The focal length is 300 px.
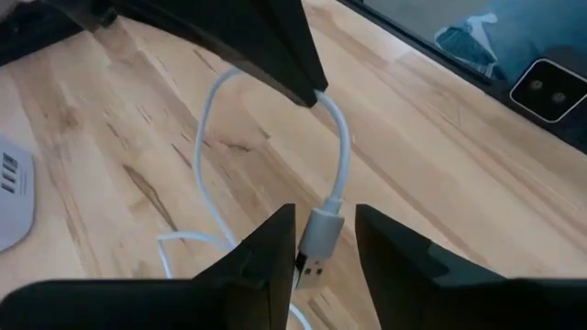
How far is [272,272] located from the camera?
70 mm

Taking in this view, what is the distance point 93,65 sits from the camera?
0.340 meters

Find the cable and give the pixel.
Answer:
[319, 96]

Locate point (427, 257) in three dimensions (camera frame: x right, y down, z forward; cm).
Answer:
(3.0, 2.0, 6.6)

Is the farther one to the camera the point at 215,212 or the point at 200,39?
the point at 215,212

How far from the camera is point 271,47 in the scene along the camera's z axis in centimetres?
9.9

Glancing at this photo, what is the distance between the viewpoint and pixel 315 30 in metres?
0.349

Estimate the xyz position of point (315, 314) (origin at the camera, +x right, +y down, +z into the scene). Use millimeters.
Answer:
(13, 99, 200)

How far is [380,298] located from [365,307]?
13.3 cm

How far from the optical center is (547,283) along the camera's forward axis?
3.6 cm

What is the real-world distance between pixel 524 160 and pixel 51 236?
15.56 inches

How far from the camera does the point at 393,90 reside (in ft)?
0.967

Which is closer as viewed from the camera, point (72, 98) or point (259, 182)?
point (259, 182)

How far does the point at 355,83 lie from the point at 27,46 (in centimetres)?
38.7

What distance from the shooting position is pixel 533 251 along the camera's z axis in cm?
21.4

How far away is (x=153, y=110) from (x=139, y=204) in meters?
0.104

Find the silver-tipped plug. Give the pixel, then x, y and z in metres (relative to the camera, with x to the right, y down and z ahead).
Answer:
[315, 247], at (0.007, 0.029, 0.109)

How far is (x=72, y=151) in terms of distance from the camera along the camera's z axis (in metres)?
0.279

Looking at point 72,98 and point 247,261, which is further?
point 72,98
